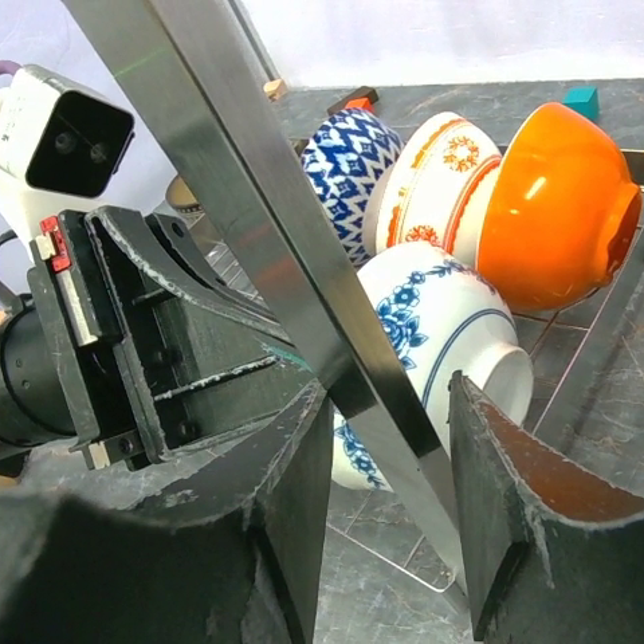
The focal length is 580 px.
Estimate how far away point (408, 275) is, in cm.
23.3
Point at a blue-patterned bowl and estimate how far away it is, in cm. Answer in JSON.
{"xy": [352, 153], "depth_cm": 36.1}
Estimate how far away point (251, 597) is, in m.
0.063
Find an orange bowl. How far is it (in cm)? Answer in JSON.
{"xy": [565, 207], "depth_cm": 27.5}
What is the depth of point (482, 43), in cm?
65.1
